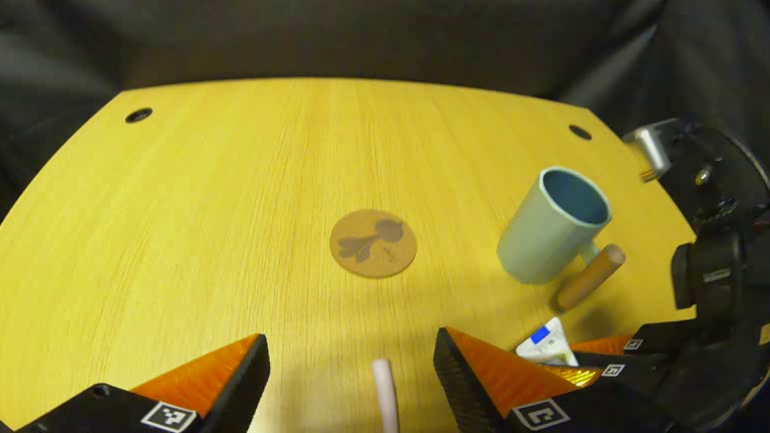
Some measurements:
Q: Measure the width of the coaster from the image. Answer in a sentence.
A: The coaster is approximately 3.1 inches in width.
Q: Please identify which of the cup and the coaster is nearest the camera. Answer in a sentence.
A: Between the cup and the coaster, the one more in the foreground is the cup.
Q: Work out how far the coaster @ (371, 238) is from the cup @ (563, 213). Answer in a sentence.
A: The actual distance between the coaster @ (371, 238) and the cup @ (563, 213) is close to 6.6 inches.
